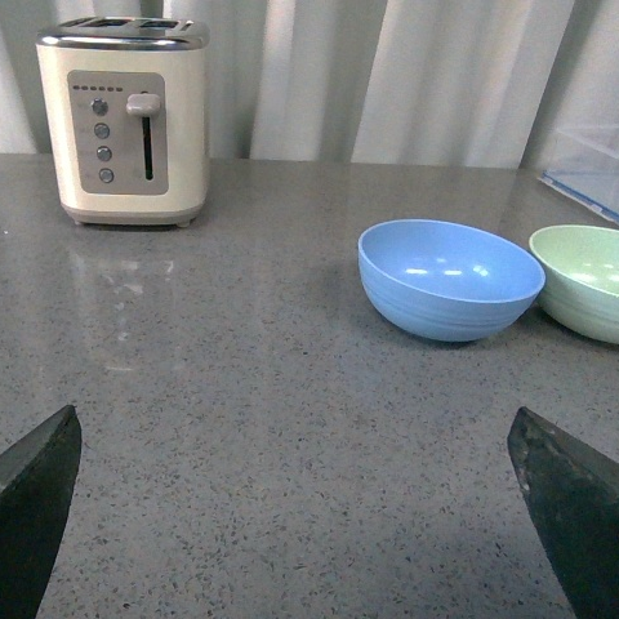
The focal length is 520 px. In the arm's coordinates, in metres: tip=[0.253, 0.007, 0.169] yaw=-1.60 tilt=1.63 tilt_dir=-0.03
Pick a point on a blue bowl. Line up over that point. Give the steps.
Blue bowl: at (449, 276)
Going straight down, the gripper lands: below the picture
Offset right in the picture: about 0.173 m
Offset up in the picture: about 0.329 m
Picture right, in the arm's axes = (cos(yaw), sin(yaw)) = (cos(-1.60), sin(-1.60)) = (-0.029, -1.000)
Picture up, in the arm's axes = (-sin(yaw), cos(yaw)) = (1.000, -0.029)
Move = offset right * picture right + offset up * picture up = 0.173 * (-0.029, -1.000) + 0.329 * (1.000, -0.029) = (0.324, -0.183) m
Target = tip + move = (0.253, 0.007) + (0.324, -0.183) = (0.577, -0.176) m
Length of the move = sqrt(0.324^2 + (-0.183)^2) = 0.372 m
Lined up to begin with (within 0.02 m)? 0.372 >= 0.02, so no
